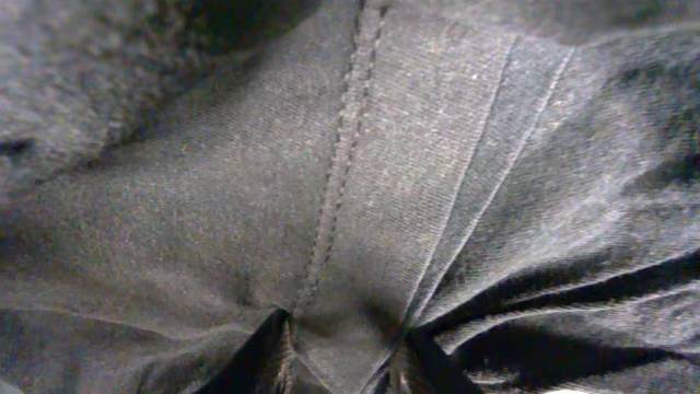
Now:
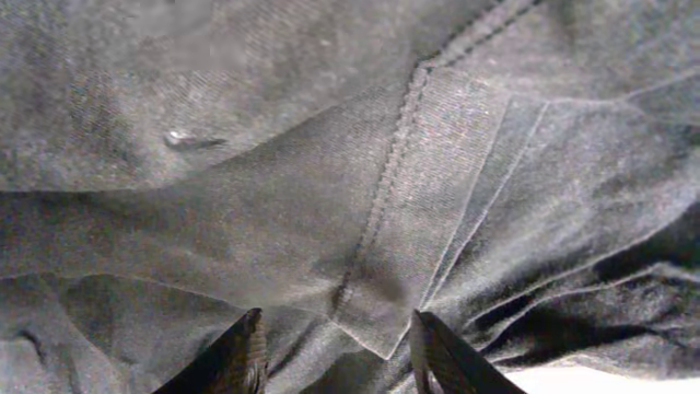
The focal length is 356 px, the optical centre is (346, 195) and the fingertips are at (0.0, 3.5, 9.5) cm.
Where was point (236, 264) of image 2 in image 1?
[159, 291]
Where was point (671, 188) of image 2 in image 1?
out of view
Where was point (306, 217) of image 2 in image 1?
[236, 231]
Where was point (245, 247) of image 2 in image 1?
[164, 271]
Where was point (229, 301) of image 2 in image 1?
[160, 331]
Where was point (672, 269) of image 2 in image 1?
out of view
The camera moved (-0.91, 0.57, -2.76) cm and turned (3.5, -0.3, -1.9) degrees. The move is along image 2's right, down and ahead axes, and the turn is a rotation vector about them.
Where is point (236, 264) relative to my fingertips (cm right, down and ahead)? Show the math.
Match in image 1: (159, 291)
Lens distortion: small
With the camera's turn undone = (159, 291) rotated by (-3.5, 0.3, 1.9) degrees = (155, 308)
Shift in x = 155 - 236 = -81 px
Pixels from centre = 155 - 346 = -191 px
Depth = (focal length * move right - pixels from centre * move ahead) / shift = (356 * (-0.91) - (-191) * (-2.76)) / (-81) = (-323.96 - 527.16) / (-81) = -851.12 / (-81) = 10.5 cm
Right of the camera = (x - centre x) * depth / focal length = (236 - 346) * 10.5 / 356 = -3.2 cm
Down from the camera = (y - centre y) * depth / focal length = (264 - 195) * 10.5 / 356 = 2.0 cm
From the fingertips = (right, down, depth) - fingertips = (-3.2, 2.0, 10.5) - (0.0, 3.5, 9.5) = (-3.2, -1.5, 1.0) cm
Is that point where the fingertips would close? no
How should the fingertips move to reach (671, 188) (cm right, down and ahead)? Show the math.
Match in image 1: out of view, so can't triangulate
Depth ~ 9.1 cm
Right of the camera = (x - centre x) * depth / focal length = (671 - 346) * 9.1 / 356 = 8.3 cm
Down from the camera = (y - centre y) * depth / focal length = (188 - 195) * 9.1 / 356 = -0.2 cm
From the fingertips = (right, down, depth) - fingertips = (8.3, -0.2, 9.1) - (0.0, 3.5, 9.5) = (8.3, -3.7, -0.4) cm
Is that point where the fingertips would close? no
